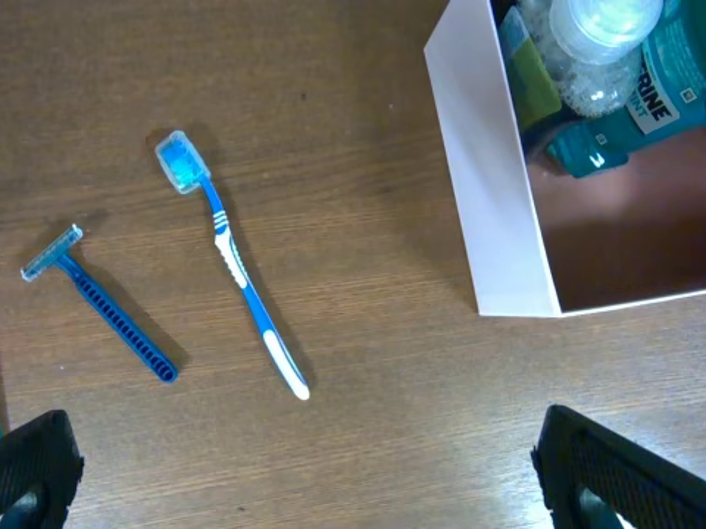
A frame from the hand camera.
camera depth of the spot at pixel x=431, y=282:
325 millimeters
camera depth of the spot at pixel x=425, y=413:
316 millimeters
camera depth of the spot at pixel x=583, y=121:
268 millimeters
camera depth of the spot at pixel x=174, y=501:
287 millimeters
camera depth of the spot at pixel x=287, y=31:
329 millimeters
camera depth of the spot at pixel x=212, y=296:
303 millimeters
